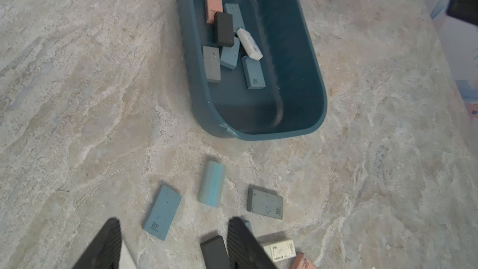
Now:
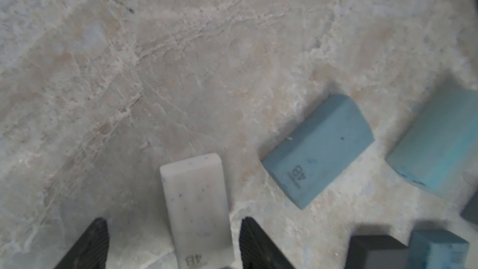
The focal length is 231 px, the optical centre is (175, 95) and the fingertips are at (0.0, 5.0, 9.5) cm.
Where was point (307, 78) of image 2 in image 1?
[148, 183]
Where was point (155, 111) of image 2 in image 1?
[88, 227]
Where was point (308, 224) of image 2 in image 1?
[176, 247]
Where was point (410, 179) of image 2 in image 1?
[213, 204]
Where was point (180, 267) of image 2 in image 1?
out of view
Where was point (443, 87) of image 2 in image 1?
[207, 161]
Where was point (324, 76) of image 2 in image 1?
[155, 179]
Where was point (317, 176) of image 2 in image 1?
[163, 222]
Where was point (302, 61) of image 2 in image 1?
[143, 178]
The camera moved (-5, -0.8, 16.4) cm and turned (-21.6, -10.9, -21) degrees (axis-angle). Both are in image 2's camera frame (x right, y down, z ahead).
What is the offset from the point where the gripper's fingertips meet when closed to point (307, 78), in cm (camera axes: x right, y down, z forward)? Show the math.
Match in image 1: (148, 183)
Lens distortion: small
Without the rotation = (148, 183) rotated by (21.6, 10.9, 21) degrees = (180, 87)
Shift in x = 180 - 307 = -127 px
Pixels from centre = 180 - 175 = 5 px
Depth = (focal length * move right - pixels from centre * move ahead) / shift = (231 * (-5) - 5 * 16.4) / (-127) = (-1155 - 82) / (-127) = -1237 / (-127) = 9.7 cm
Right of the camera = (x - centre x) * depth / focal length = (307 - 175) * 9.7 / 231 = 5.5 cm
Down from the camera = (y - centre y) * depth / focal length = (78 - 95) * 9.7 / 231 = -0.7 cm
From the fingertips = (right, down, depth) - fingertips = (5.5, -0.7, 9.7) - (0.0, 5.0, 9.5) = (5.5, -5.7, 0.2) cm
Between the fingers? no
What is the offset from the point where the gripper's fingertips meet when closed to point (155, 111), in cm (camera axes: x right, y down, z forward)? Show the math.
Match in image 1: (88, 227)
Lens distortion: small, but non-square pixels can throw off triangulation
Estimated depth ~ 9.3 cm
Right of the camera = (x - centre x) * depth / focal length = (155 - 175) * 9.3 / 231 = -0.8 cm
Down from the camera = (y - centre y) * depth / focal length = (111 - 95) * 9.3 / 231 = 0.6 cm
From the fingertips = (right, down, depth) - fingertips = (-0.8, 0.6, 9.3) - (0.0, 5.0, 9.5) = (-0.8, -4.4, -0.2) cm
Between the fingers? no
